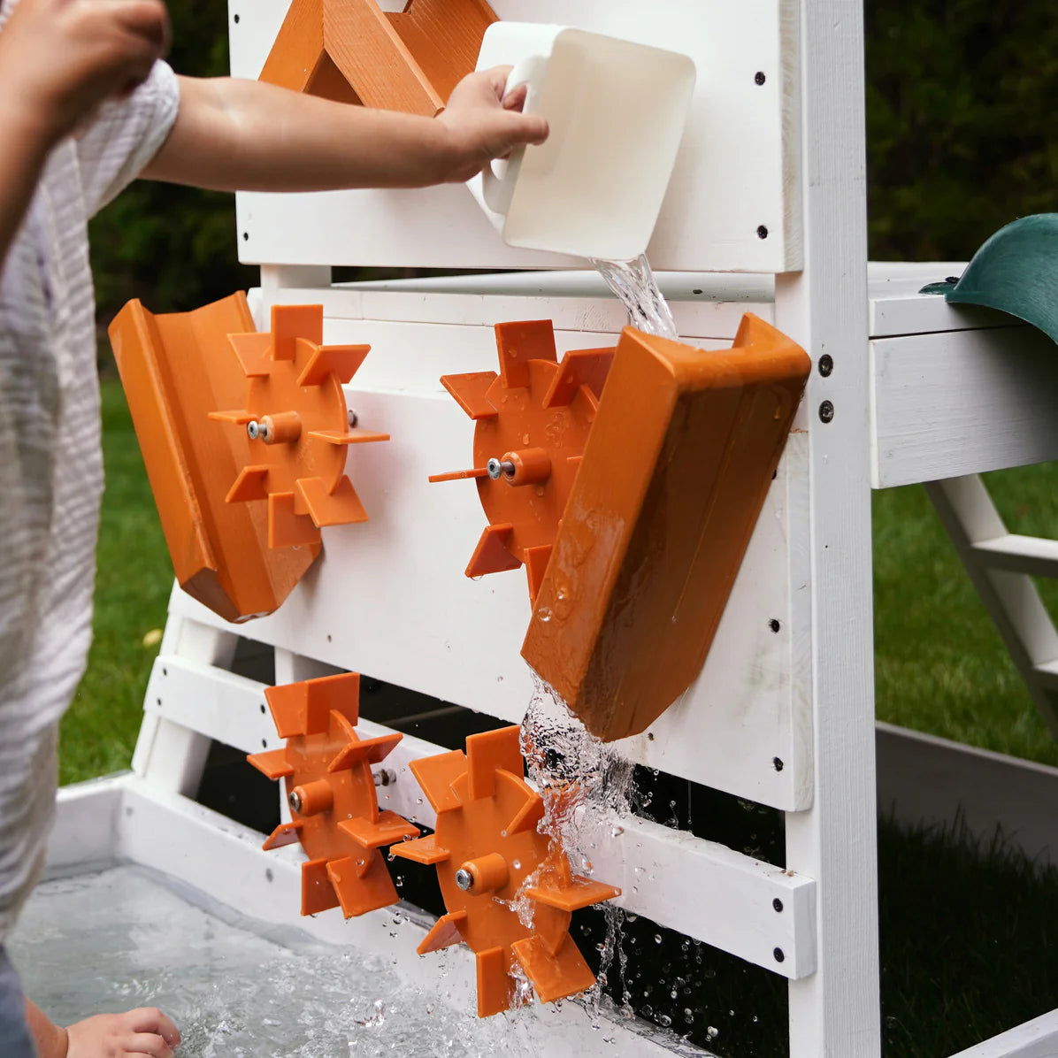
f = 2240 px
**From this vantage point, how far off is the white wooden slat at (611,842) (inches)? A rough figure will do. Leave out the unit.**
56

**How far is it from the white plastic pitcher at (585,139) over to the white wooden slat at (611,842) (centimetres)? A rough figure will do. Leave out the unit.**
44

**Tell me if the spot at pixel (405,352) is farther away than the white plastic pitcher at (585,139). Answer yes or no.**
Yes.

